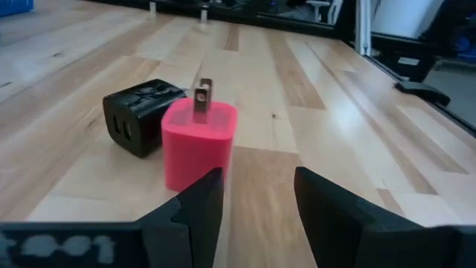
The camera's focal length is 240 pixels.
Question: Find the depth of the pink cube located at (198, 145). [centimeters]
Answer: 10.5

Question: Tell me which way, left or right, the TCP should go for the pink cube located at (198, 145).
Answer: left

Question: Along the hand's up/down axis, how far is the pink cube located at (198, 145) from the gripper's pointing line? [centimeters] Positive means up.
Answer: +1.6

